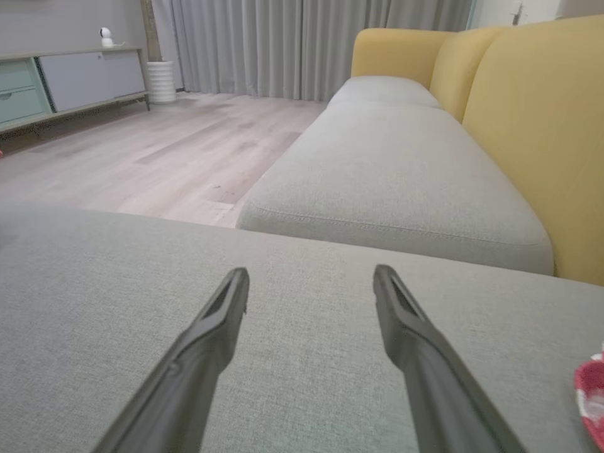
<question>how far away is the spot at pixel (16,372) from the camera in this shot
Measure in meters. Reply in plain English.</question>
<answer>Looks like 0.21 metres.</answer>
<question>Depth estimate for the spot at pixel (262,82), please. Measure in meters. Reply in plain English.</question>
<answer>It's 3.56 metres away.</answer>
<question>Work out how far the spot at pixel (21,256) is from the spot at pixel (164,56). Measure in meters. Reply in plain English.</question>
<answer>About 3.66 metres.</answer>
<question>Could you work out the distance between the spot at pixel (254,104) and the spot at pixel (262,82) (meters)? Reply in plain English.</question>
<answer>Straight line: 0.52 metres.</answer>
